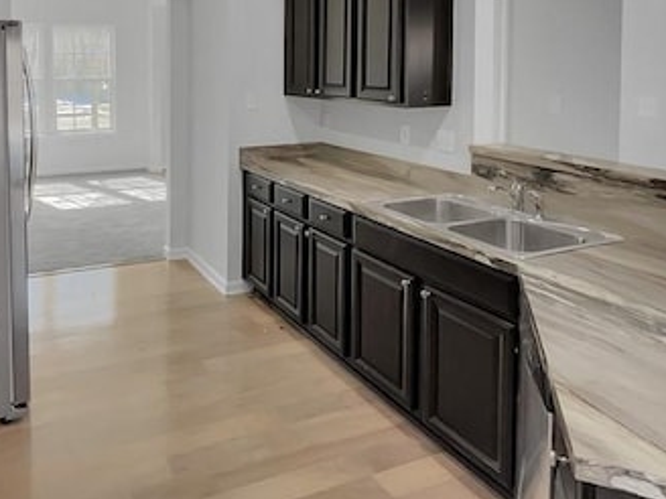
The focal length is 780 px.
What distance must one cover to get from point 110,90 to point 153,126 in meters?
0.80

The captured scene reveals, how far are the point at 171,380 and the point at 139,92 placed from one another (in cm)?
829

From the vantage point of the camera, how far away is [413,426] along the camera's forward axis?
3.36 meters

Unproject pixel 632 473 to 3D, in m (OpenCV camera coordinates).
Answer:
(0.48, 0.36, 1.28)

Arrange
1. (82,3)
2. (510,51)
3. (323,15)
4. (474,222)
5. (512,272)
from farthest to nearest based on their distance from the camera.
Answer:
(82,3) > (510,51) > (323,15) > (474,222) > (512,272)

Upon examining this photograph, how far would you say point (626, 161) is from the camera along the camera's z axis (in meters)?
4.36

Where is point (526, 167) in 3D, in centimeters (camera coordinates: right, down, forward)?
(85, -36, 342)

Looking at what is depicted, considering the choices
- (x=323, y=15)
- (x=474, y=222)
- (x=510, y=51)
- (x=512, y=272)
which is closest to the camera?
(x=512, y=272)

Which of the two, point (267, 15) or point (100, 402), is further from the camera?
point (267, 15)

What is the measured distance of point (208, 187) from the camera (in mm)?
5603

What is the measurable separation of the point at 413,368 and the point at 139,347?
1703 mm

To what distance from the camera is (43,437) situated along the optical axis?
324 cm

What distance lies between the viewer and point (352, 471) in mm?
2983

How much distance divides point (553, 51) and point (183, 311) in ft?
9.83

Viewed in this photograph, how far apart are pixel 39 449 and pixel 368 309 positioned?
1532 mm

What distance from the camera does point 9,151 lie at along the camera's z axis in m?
3.22

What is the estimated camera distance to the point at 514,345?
263 cm

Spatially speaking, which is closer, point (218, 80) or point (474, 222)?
point (474, 222)

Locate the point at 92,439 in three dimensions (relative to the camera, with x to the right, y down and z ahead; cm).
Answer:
(-99, 78, 323)

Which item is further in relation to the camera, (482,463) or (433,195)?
(433,195)

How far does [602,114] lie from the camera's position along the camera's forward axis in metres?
4.75

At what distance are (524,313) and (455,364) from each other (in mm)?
723

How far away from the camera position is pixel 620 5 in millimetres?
4184
